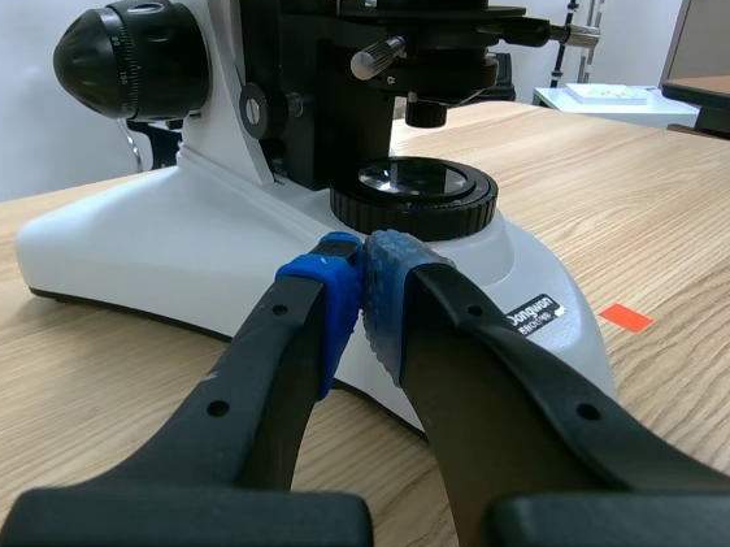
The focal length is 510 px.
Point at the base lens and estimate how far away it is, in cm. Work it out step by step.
Pixel: (412, 179)
Edge pixels: (358, 173), (471, 181)
Apparent size = √((471 − 358)² + (181 − 173)²) = 113 px
Physical size ≈ 4.3 cm
Depth = focal length × physical size / apparent size = 510 × 4.3 / 113 = 19.4 cm
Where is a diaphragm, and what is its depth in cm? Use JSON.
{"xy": [438, 70], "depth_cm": 16.3}
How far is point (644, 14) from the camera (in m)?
2.155
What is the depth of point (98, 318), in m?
0.268
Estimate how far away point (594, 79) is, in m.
2.329
